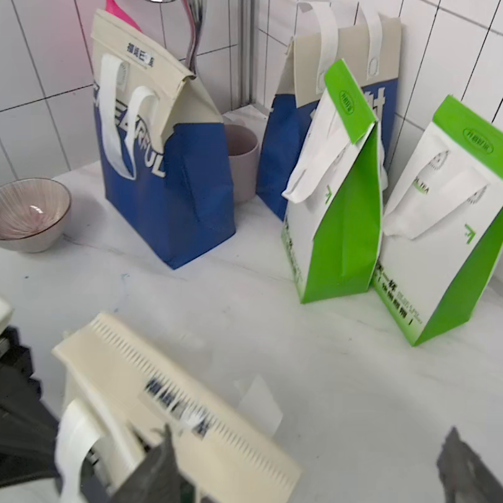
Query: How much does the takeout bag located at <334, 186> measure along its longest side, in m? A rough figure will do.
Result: 0.27
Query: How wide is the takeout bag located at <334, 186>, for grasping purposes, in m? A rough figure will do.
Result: 0.10
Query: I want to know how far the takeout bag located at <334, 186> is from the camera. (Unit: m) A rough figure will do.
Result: 0.44
